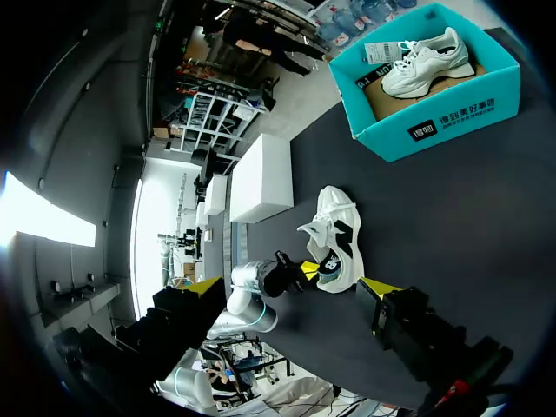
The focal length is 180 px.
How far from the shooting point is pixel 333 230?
0.427 metres

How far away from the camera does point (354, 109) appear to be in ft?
1.133

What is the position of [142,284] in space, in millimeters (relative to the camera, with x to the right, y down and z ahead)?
(-3601, 1703, 3060)

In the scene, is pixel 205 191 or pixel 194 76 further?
pixel 205 191

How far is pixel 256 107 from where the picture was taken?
9.726 ft

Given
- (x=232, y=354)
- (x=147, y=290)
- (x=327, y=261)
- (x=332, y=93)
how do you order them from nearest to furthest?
(x=327, y=261), (x=332, y=93), (x=147, y=290), (x=232, y=354)

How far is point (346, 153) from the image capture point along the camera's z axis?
515mm

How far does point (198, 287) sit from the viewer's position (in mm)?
80

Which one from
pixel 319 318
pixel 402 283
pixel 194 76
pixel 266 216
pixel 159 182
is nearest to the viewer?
pixel 402 283

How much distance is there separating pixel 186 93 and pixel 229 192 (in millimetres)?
2386

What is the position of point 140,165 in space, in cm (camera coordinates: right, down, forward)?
(-399.6, -128.4, 348.1)

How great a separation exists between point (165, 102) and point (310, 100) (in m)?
2.597

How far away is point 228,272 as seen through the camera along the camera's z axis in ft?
4.548

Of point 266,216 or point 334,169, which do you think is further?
point 266,216

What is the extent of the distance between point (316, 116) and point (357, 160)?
5.500 feet

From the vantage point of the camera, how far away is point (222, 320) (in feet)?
1.775

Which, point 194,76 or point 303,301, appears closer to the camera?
point 303,301

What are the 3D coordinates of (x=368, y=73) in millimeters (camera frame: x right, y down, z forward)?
(231, -420, 388)

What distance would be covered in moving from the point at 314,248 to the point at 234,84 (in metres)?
3.408

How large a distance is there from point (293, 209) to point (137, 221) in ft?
15.207

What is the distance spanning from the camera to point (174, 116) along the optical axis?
9.041 ft

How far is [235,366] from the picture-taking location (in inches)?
69.30

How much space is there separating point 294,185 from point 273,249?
0.994 ft
